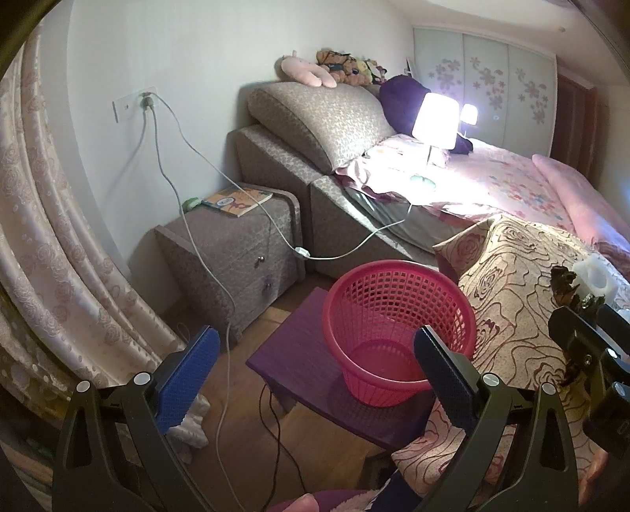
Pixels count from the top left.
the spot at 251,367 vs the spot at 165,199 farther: the spot at 165,199
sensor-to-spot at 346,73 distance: 1195 mm
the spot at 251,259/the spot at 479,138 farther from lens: the spot at 479,138
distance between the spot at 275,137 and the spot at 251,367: 883 mm
